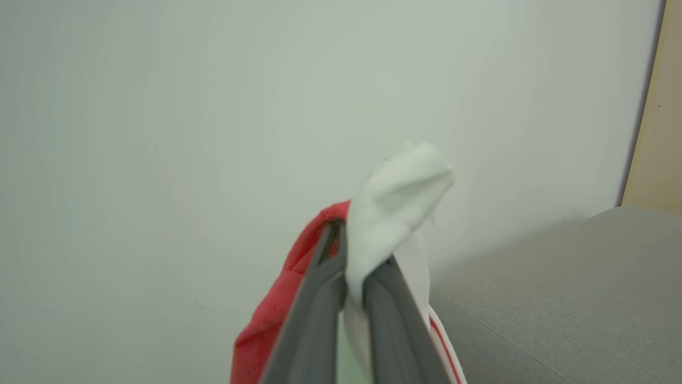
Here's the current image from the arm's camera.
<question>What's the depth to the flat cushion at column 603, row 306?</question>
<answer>approximately 54.6 centimeters</answer>
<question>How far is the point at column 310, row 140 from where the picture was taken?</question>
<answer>approximately 59.0 centimeters</answer>
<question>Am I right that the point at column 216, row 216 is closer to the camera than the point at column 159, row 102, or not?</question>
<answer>no</answer>
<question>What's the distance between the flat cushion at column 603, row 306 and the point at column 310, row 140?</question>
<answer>approximately 62.5 centimeters</answer>
